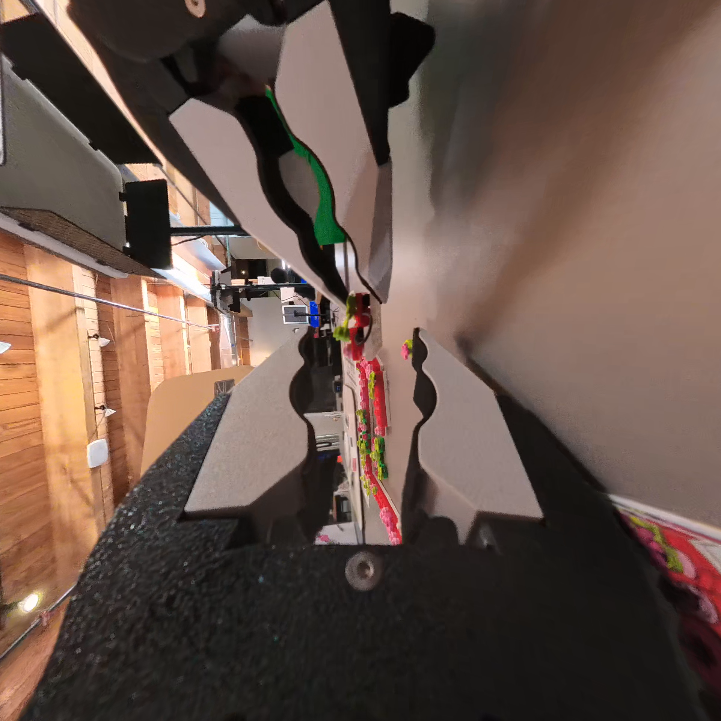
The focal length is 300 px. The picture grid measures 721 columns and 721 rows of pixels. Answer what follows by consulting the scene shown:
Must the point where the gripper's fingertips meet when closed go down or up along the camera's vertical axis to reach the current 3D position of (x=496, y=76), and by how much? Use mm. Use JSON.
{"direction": "up", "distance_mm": 74}

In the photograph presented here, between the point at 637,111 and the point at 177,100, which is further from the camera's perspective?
the point at 177,100

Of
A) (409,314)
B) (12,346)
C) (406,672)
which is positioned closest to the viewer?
(406,672)

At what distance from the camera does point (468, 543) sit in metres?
0.066

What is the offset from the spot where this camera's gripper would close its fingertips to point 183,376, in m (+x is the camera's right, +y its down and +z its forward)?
(-0.340, 0.047, 0.429)

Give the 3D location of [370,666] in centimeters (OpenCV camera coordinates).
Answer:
(0.1, 4.1, 4.0)

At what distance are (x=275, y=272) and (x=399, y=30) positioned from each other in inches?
128.52

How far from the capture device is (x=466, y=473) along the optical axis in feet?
0.229

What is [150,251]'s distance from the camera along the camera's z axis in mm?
570

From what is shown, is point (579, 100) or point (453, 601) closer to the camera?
point (453, 601)

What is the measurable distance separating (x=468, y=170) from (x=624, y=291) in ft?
0.260

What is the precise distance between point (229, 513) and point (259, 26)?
0.142 metres

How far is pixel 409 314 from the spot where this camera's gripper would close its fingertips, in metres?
0.050

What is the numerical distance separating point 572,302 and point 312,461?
7.4 centimetres

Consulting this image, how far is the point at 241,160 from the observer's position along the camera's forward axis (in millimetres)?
112

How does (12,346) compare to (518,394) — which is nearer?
(518,394)

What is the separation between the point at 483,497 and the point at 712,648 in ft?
0.129

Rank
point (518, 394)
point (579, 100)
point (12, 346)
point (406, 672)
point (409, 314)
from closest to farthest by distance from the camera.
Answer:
point (406, 672) < point (579, 100) < point (518, 394) < point (409, 314) < point (12, 346)

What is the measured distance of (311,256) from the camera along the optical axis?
0.138m

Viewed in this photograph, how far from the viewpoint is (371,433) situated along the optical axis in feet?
1.125

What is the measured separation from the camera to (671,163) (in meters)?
0.052

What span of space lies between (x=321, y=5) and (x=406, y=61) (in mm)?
38

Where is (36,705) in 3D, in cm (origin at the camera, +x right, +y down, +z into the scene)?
(-4.3, 4.6, 4.0)

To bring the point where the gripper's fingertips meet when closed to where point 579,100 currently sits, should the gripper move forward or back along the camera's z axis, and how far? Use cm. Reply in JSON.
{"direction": "back", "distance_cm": 8.5}

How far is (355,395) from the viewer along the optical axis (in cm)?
44.9

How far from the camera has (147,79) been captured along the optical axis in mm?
100

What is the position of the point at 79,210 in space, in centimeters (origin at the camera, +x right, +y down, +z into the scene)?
(-42.5, -22.7, 45.8)
